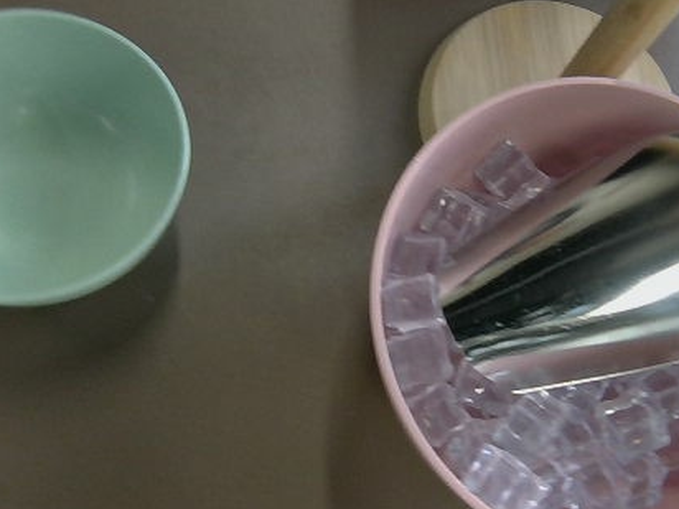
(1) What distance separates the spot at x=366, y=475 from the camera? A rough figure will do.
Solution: The depth is 35cm.
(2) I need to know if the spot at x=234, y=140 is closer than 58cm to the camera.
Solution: yes
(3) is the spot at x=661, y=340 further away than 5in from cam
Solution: yes
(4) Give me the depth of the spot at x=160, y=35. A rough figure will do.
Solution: 42cm from the camera.
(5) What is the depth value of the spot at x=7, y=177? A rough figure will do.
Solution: 37cm.
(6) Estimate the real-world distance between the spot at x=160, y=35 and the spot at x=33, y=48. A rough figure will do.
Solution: Approximately 8cm.
